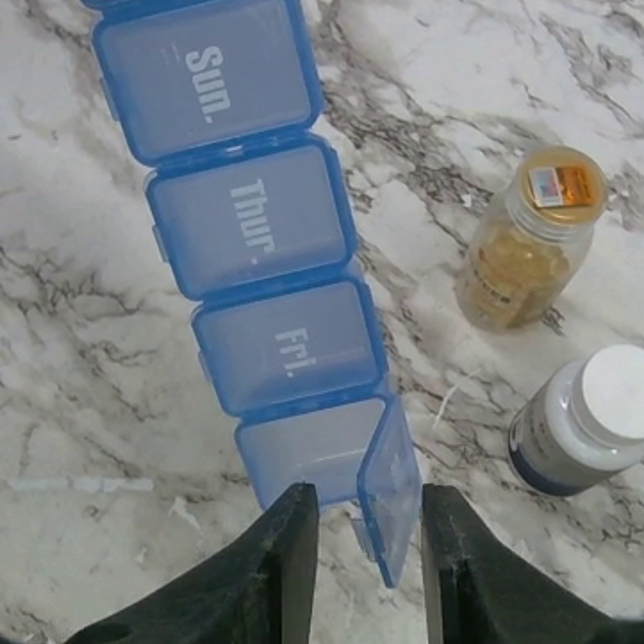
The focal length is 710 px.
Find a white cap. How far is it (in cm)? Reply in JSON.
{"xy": [625, 389], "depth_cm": 26.8}
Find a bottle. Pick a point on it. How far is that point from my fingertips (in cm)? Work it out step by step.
Where the fingertips would meet: pixel (368, 498), depth ≈ 14.9 cm
Bottle: pixel (589, 425), depth ≈ 26.8 cm
Ahead = object depth - fingertip depth = 26.8 - 14.9 = 11.9 cm
Right of the fingertips ≈ 7.9 cm
Down from the fingertips ≈ -1.3 cm
Total distance = √(ahead² + right² + down²) = √(11.9² + 7.9² + (-1.3)²) = 14.3 cm
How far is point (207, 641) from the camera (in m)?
0.070
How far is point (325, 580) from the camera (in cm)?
31.5
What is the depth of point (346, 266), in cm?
14.8
